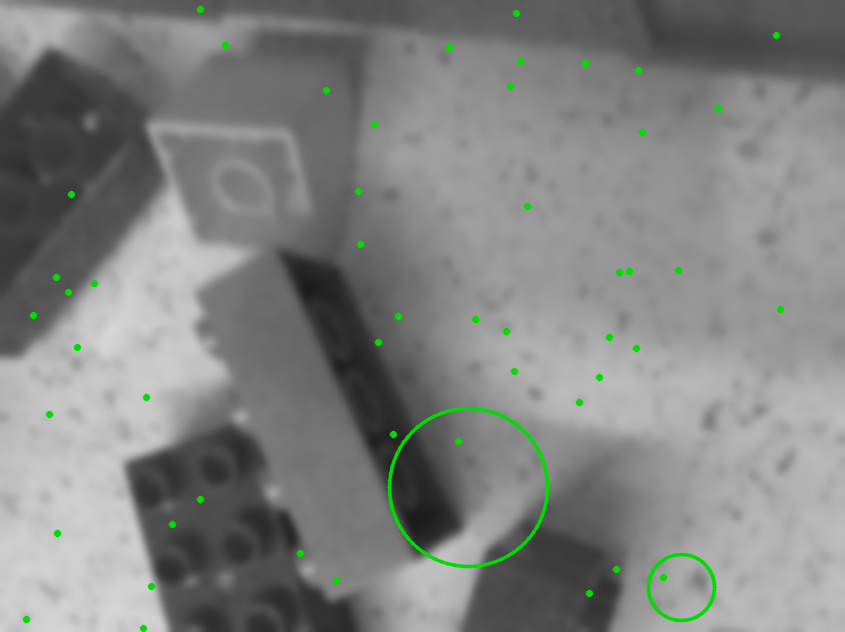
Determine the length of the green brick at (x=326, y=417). About 6.2 centimetres.
